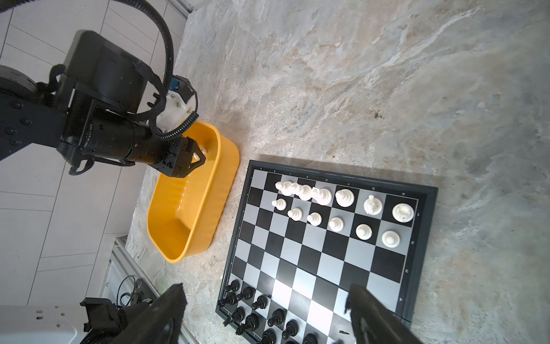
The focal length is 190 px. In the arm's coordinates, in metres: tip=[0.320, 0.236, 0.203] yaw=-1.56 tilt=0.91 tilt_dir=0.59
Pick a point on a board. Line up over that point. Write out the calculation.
Board: at (300, 263)
Going straight down, the gripper lands at: (344, 261)
Error right in the picture ≈ -0.056 m
Error up in the picture ≈ -0.004 m
Picture right, in the arm's axes = (cos(yaw), sin(yaw)) = (cos(-1.56), sin(-1.56)) = (0.011, -1.000)
Picture up, in the arm's axes = (-sin(yaw), cos(yaw)) = (1.000, 0.011)
Move = error right · picture right + error up · picture up = -0.056 · (0.011, -1.000) + (-0.004) · (1.000, 0.011) = (-0.005, 0.056) m
New position = tip + move = (0.320, 0.236) + (-0.005, 0.056) = (0.315, 0.292) m
Length of the move = √((-0.005)² + 0.056²) = 0.056 m
Already lined up (within 0.02 m)? 0.056 ≥ 0.02, so no
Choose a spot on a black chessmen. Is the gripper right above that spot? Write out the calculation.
Black chessmen: at (260, 304)
Going straight down, the gripper lands at: (344, 261)
Error right in the picture ≈ -0.119 m
Error up in the picture ≈ -0.059 m
Picture right, in the arm's axes = (cos(yaw), sin(yaw)) = (cos(-1.56), sin(-1.56)) = (0.011, -1.000)
Picture up, in the arm's axes = (-sin(yaw), cos(yaw)) = (1.000, 0.011)
Move = error right · picture right + error up · picture up = -0.119 · (0.011, -1.000) + (-0.059) · (1.000, 0.011) = (-0.060, 0.118) m
New position = tip + move = (0.320, 0.236) + (-0.060, 0.118) = (0.260, 0.354) m
Length of the move = √((-0.060)² + 0.118²) = 0.132 m
Lined up (within 0.02 m)? 0.132 ≥ 0.02, so no
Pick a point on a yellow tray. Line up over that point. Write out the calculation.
Yellow tray: at (188, 202)
Going straight down, the gripper lands at: (344, 261)
Error right in the picture ≈ -0.340 m
Error up in the picture ≈ 0.103 m
Picture right, in the arm's axes = (cos(yaw), sin(yaw)) = (cos(-1.56), sin(-1.56)) = (0.011, -1.000)
Picture up, in the arm's axes = (-sin(yaw), cos(yaw)) = (1.000, 0.011)
Move = error right · picture right + error up · picture up = -0.340 · (0.011, -1.000) + 0.103 · (1.000, 0.011) = (0.099, 0.341) m
New position = tip + move = (0.320, 0.236) + (0.099, 0.341) = (0.419, 0.577) m
Length of the move = √(0.099² + 0.341²) = 0.355 m
Already lined up (within 0.02 m)? 0.355 ≥ 0.02, so no
